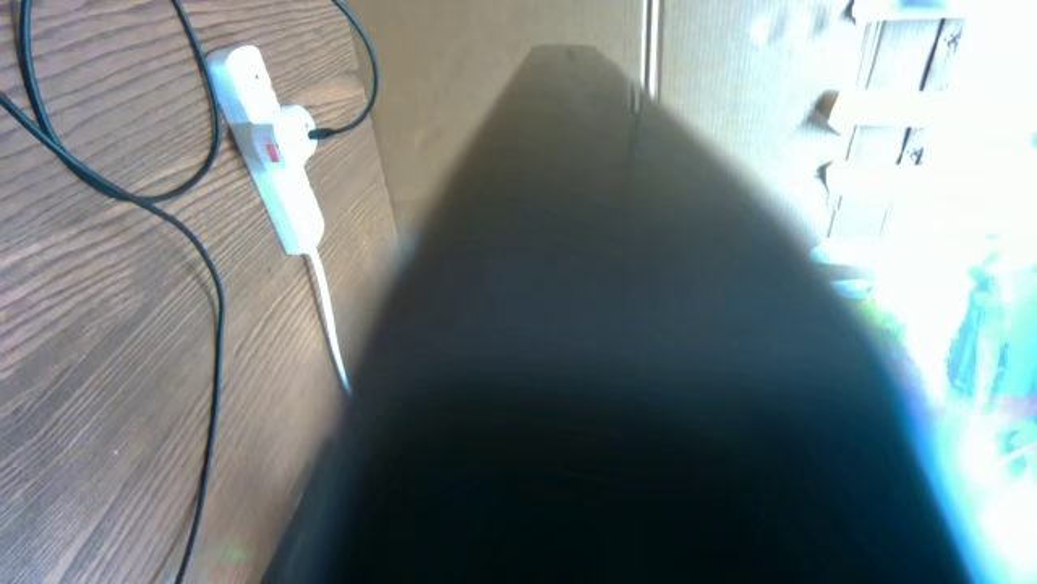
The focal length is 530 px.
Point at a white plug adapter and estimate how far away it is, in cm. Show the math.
Pixel: (271, 128)
Edge pixels: (236, 47), (322, 236)
Apparent span = √((322 − 236)² + (236 − 47)²) = 208 px
Real span ≈ 20.0 cm
Depth = focal length × real span ÷ apparent span = 530 × 20.0 ÷ 208 = 51.0 cm
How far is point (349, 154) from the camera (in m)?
0.74
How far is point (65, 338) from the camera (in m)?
0.32
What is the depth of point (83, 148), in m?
0.33
